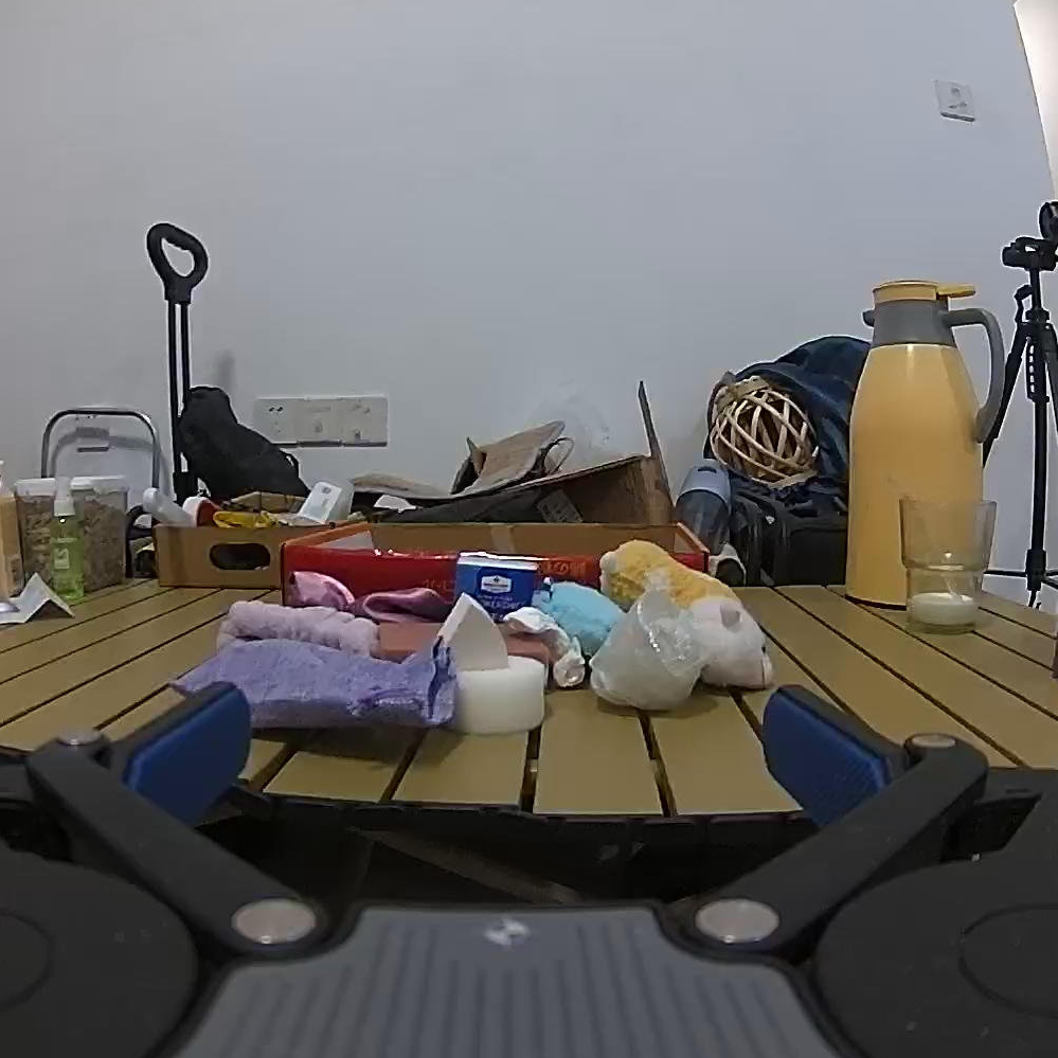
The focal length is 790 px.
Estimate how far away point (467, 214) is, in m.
1.352
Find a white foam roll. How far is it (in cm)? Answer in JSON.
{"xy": [492, 699], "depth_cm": 39.4}
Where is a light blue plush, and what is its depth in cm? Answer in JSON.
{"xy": [574, 608], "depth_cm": 48.1}
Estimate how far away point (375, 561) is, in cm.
57.5
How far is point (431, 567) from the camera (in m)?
0.570
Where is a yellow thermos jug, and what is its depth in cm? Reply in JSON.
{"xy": [916, 426], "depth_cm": 63.3}
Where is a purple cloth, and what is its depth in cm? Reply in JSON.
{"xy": [298, 684], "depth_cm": 35.7}
